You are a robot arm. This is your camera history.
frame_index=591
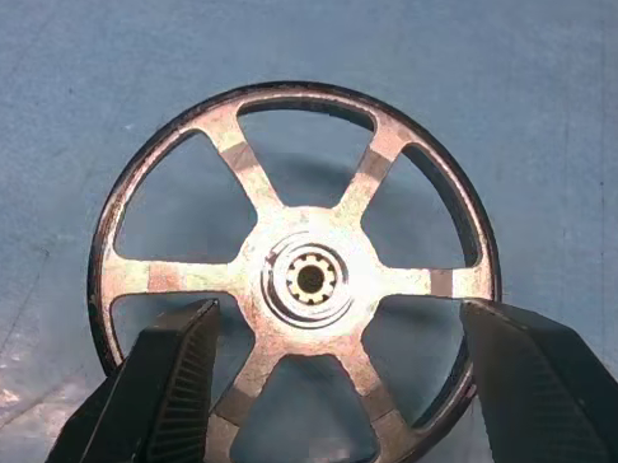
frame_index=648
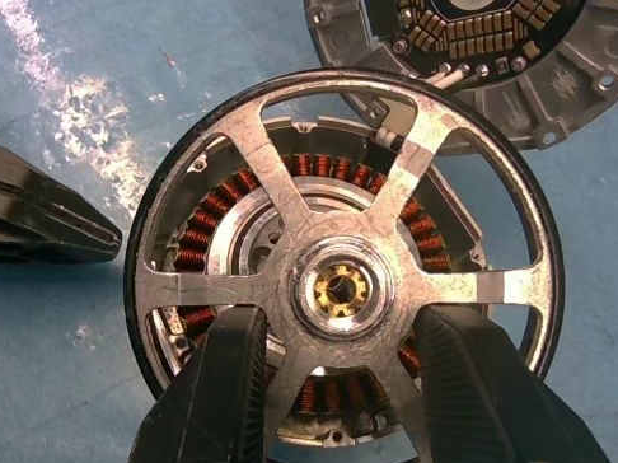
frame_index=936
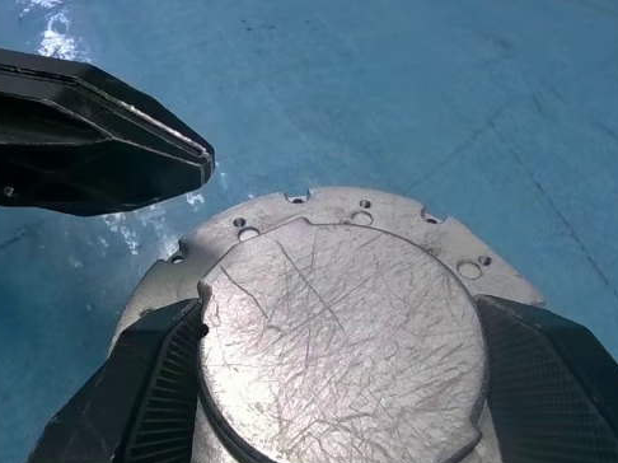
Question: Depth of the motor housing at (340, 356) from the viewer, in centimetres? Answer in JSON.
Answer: {"estimate_cm": 9.1}

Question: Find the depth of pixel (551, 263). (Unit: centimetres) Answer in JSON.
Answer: {"estimate_cm": 16.4}

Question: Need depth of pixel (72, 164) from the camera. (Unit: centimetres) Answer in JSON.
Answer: {"estimate_cm": 9.4}

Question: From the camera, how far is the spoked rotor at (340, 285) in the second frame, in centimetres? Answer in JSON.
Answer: {"estimate_cm": 9.2}

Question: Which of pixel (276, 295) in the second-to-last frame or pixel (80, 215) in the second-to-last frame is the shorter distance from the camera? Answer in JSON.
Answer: {"estimate": "pixel (276, 295) in the second-to-last frame"}

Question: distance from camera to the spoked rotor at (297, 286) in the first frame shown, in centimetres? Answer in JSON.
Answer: {"estimate_cm": 10.1}

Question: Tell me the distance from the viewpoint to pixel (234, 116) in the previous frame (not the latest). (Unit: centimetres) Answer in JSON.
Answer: {"estimate_cm": 10.1}

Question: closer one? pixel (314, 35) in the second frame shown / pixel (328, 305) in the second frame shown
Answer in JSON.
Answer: {"estimate": "pixel (328, 305) in the second frame shown"}

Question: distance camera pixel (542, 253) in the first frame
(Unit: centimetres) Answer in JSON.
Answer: {"estimate_cm": 14.8}

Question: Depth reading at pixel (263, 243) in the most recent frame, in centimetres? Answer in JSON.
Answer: {"estimate_cm": 10.9}

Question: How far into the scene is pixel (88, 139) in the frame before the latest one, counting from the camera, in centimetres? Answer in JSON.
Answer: {"estimate_cm": 18.3}

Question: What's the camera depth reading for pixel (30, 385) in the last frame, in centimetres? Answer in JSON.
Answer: {"estimate_cm": 13.3}

